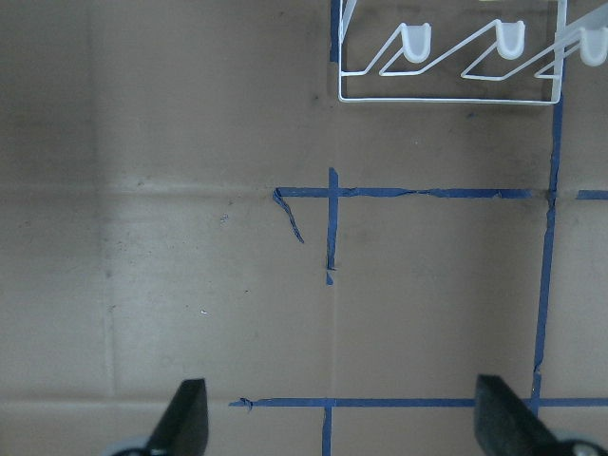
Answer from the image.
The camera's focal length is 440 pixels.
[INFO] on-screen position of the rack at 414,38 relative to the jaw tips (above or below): Above.
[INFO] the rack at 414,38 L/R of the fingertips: Right.
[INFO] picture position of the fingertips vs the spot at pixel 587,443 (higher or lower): Higher.
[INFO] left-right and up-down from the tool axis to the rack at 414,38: 2.5 inches right / 6.9 inches up.
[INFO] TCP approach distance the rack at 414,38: 6.2 inches.
